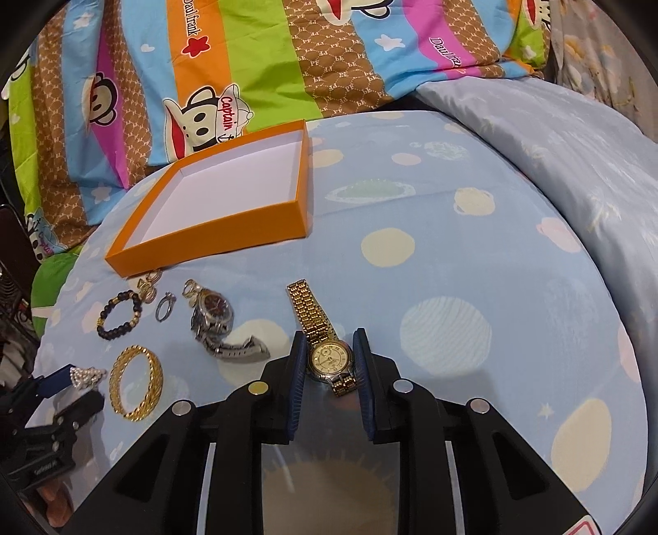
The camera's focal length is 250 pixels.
farther from camera: the spot at pixel (146, 216) or the spot at pixel (119, 291)? -> the spot at pixel (146, 216)
Say the depth of the spot at pixel (432, 186). -> approximately 20 centimeters
Estimate the extra distance from the camera to the spot at pixel (456, 189) compared with the spot at pixel (279, 435). -> approximately 12 centimeters
